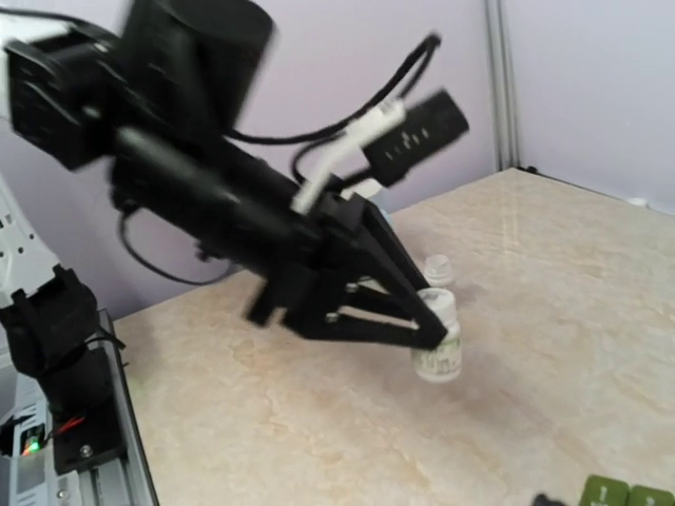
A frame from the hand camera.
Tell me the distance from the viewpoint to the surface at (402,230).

77.9 cm.

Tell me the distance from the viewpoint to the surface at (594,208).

72.5 cm.

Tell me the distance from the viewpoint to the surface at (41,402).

55.2 cm.

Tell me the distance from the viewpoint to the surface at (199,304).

69.3 cm.

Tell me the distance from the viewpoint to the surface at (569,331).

49.9 cm.

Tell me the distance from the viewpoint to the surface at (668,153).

67.1 cm.

